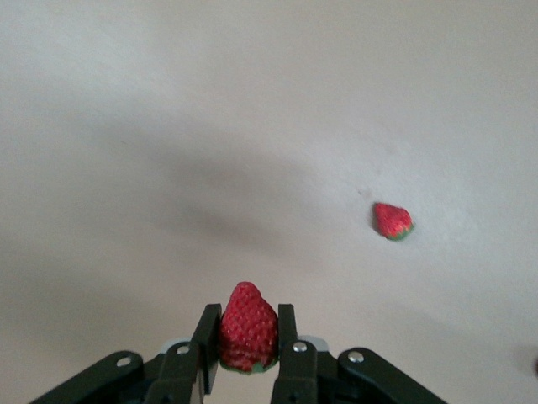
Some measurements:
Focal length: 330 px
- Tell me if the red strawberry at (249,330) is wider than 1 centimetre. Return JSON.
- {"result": true}
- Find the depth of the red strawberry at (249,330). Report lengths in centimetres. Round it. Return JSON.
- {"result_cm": 14}
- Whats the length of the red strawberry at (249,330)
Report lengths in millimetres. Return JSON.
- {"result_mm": 40}
